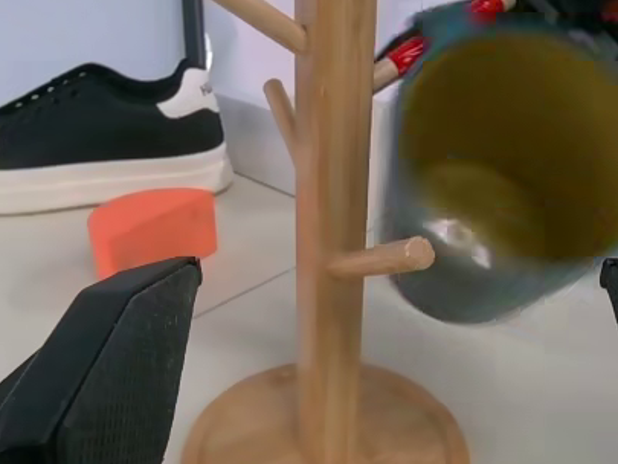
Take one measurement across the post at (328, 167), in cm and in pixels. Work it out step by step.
Actual size ≈ 2.3 cm
Edge pixels: (296, 167), (368, 167)
Size in the image = 368 − 296 = 72 px
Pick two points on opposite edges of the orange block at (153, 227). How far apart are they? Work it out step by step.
Actual size ≈ 8.9 cm
Edge pixels: (91, 241), (214, 215)
Size in the image = √((214 − 91)² + (241 − 215)²) = 126 px
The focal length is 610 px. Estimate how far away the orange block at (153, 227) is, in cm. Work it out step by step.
Depth = focal length × actual size / size in the image = 610 × 8.9 / 126 = 43.1 cm
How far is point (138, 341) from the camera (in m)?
0.075
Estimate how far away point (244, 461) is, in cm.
26.1
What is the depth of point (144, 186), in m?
0.522
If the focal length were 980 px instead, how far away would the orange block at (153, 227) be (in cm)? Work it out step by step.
Depth = focal length × actual size / size in the image = 980 × 8.9 / 126 = 69.2 cm
